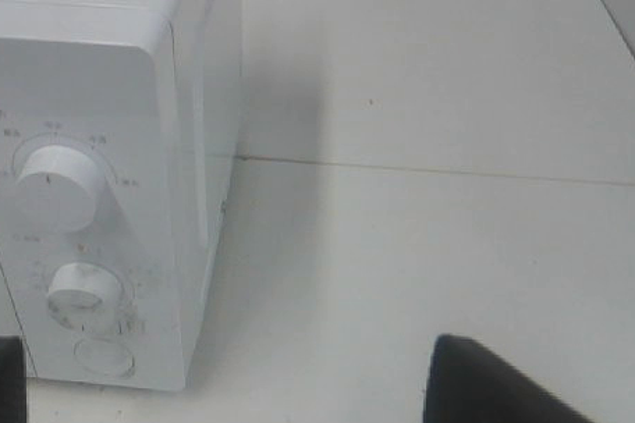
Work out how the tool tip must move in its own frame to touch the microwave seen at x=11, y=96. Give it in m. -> left 0.09, up 0.01, forward 0.19
